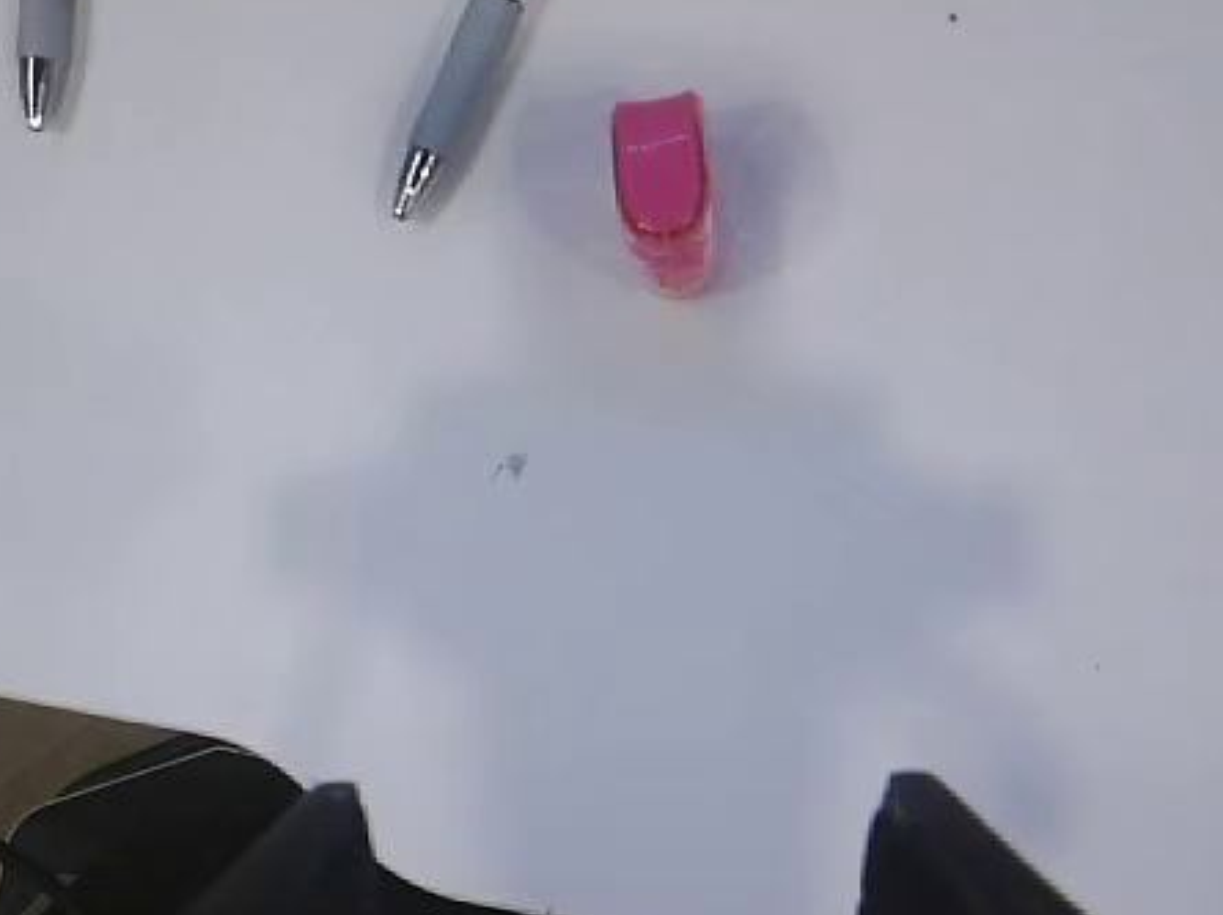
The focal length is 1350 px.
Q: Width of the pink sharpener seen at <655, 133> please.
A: 19mm
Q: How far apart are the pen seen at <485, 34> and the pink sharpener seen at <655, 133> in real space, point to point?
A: 57mm
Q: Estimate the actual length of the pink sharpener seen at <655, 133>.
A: 41mm
